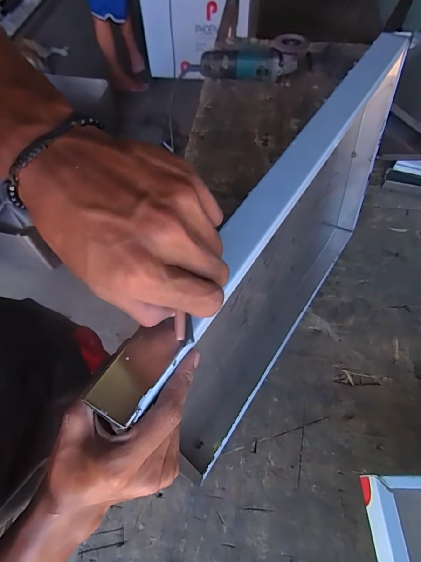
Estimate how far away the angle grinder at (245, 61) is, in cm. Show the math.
Edge pixels: (184, 69), (306, 55)
Real span ≈ 34.9 cm
Apparent span = √((306 − 184)² + (69 − 55)²) = 123 px
Focal length ≈ 330 px
Distance = focal length × real span ÷ apparent span = 330 × 34.9 ÷ 123 = 93.6 cm
